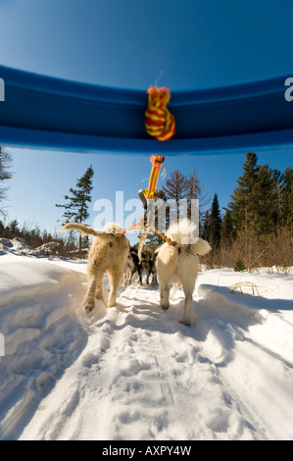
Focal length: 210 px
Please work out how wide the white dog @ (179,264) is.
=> ~0.29 m
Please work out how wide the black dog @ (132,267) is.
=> ~0.25 m
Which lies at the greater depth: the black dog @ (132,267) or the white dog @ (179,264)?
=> the black dog
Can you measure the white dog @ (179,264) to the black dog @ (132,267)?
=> ~1.59 m
